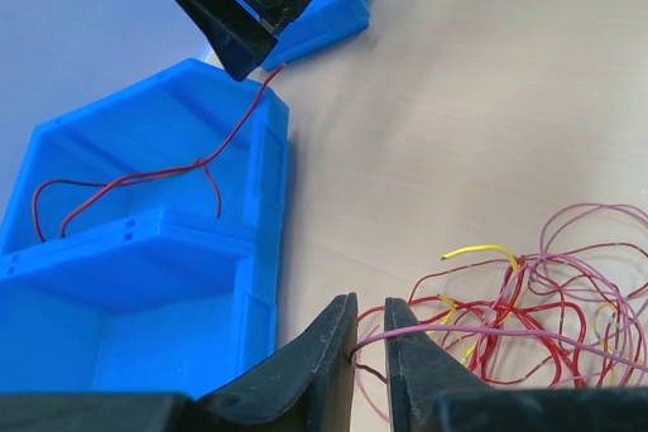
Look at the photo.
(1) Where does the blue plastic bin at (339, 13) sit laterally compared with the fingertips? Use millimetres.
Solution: left 39 mm
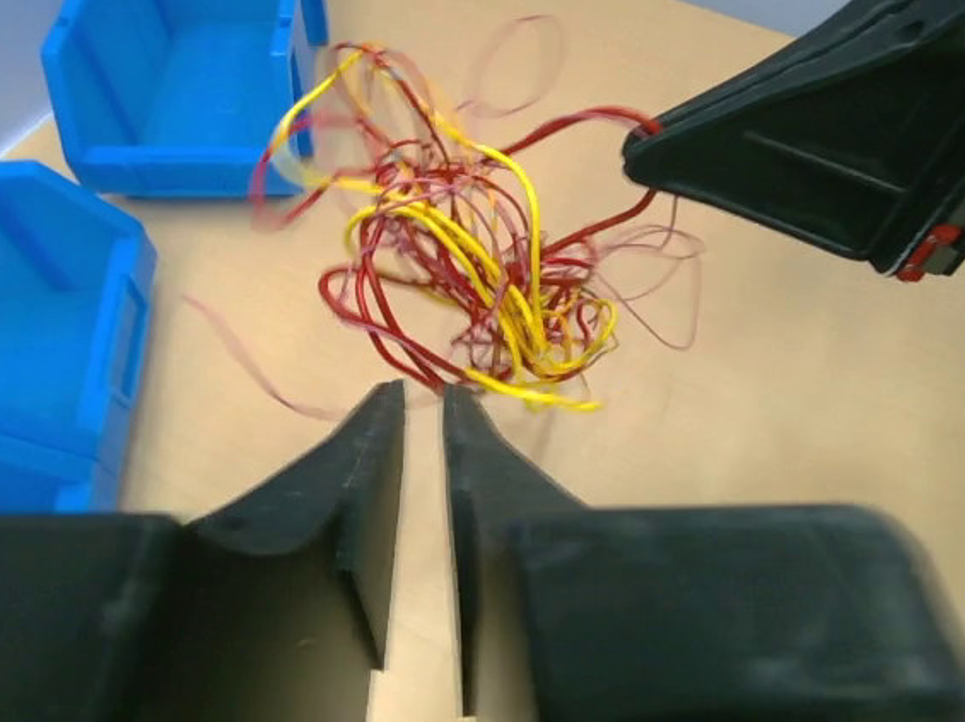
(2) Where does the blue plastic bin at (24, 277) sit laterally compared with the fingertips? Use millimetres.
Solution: left 262 mm
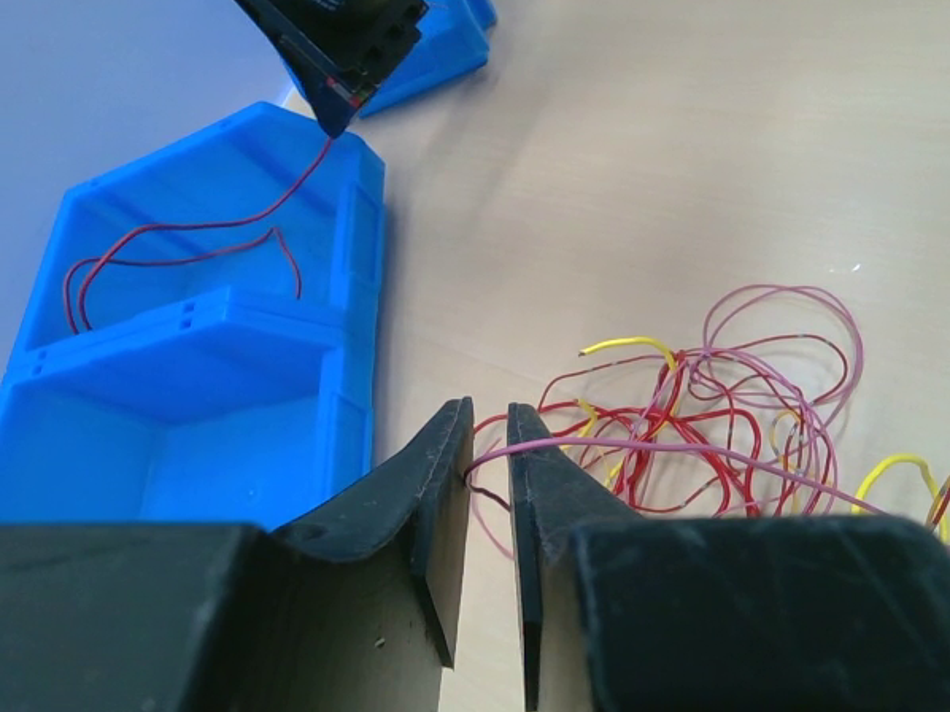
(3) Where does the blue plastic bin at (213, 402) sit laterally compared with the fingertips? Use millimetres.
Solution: left 209 mm
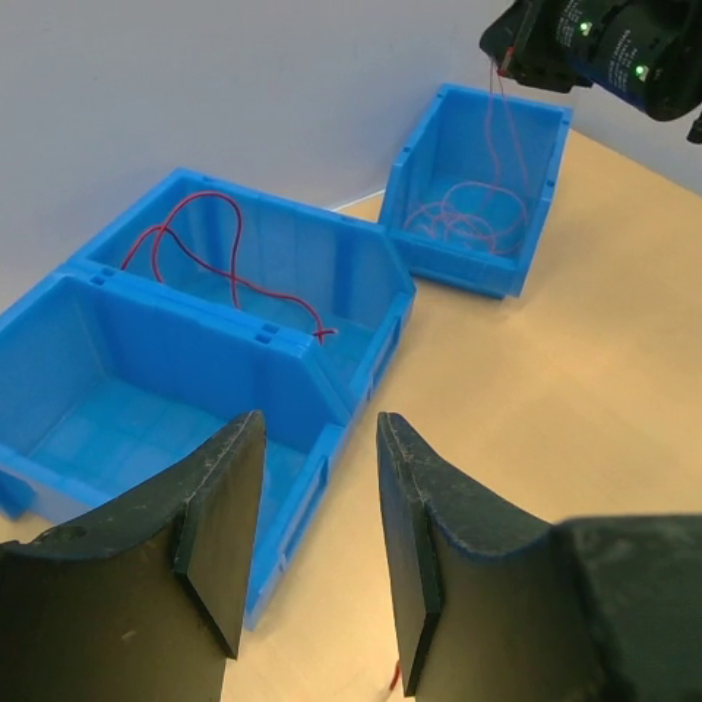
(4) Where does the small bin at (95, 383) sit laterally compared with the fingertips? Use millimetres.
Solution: left 201 mm
